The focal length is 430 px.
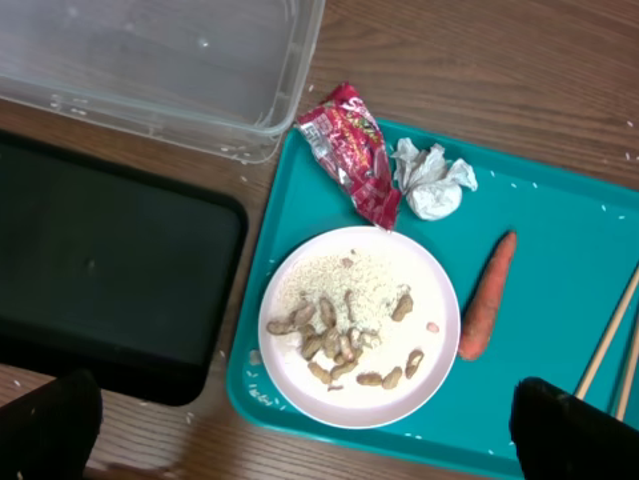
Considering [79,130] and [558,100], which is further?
[558,100]

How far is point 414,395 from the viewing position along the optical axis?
40.8cm

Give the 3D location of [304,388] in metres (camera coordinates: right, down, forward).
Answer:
(-0.015, 0.138, 0.402)

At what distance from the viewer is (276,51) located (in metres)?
0.41

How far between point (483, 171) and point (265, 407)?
12.18 inches

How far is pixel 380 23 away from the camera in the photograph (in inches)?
16.46

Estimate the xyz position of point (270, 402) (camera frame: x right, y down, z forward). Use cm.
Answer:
(-4.6, 15.3, 40.7)

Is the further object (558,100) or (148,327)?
(558,100)

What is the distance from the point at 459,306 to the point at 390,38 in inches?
10.54

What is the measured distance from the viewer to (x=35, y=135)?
0.39 metres

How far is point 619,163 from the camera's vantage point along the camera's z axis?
1.455ft

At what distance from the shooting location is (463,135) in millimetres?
427

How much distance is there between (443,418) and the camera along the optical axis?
0.42m

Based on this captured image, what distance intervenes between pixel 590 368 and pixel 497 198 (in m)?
0.20

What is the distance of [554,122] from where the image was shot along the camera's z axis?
0.44 metres

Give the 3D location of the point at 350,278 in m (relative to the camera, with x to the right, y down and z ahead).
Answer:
(0.029, 0.035, 0.401)

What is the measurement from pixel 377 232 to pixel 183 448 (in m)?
0.27

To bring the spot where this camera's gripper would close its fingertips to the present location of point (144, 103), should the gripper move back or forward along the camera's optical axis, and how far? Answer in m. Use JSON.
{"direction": "forward", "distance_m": 0.207}

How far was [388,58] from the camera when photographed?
1.375 feet

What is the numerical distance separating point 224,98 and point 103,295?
0.702ft

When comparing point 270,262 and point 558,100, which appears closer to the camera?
point 270,262

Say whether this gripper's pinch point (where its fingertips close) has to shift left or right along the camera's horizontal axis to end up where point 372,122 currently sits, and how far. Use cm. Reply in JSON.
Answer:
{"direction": "right", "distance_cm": 5.0}

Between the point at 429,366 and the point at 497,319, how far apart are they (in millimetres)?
84

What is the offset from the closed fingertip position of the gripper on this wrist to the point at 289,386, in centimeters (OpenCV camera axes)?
(-2.4, 10.0, 30.2)

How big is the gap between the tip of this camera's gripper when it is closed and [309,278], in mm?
303
